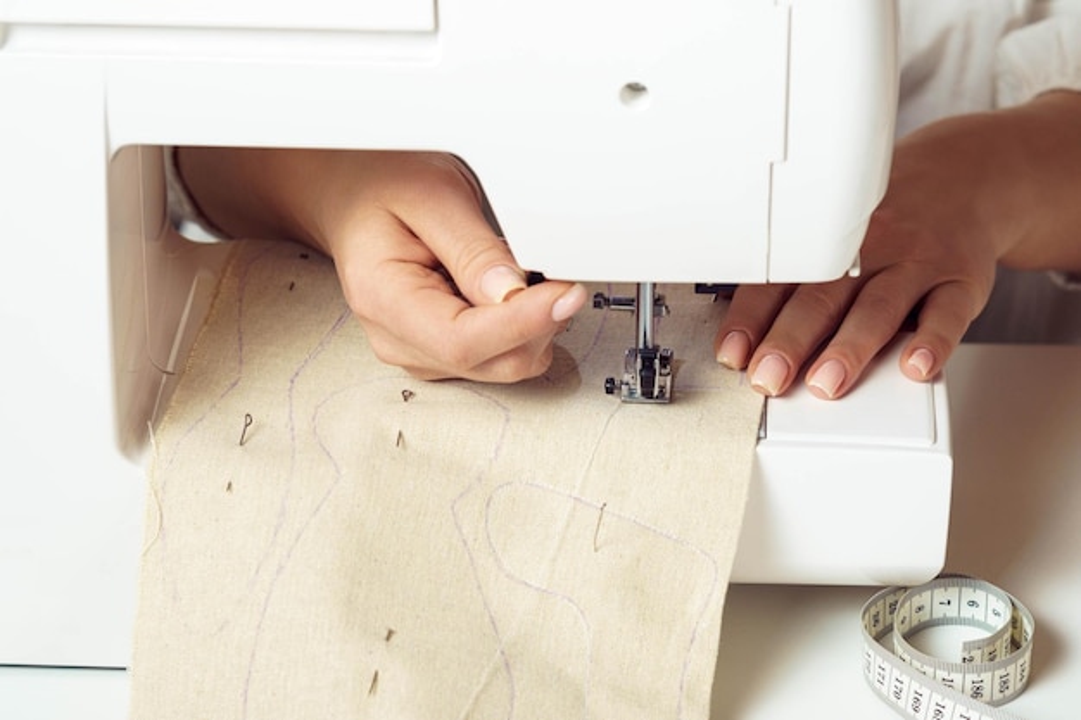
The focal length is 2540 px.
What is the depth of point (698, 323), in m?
0.99
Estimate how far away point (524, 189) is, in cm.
87.1
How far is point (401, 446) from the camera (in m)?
0.93
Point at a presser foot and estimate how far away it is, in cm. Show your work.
Location: (644, 353)
Edge pixels: (638, 285), (646, 401)
Span in pixels = √((646 − 638)² + (401 − 285)²) = 116 px
Physical span ≈ 4.3 cm
Distance = focal length × physical span / span in pixels = 2540 × 4.3 / 116 = 94.2 cm
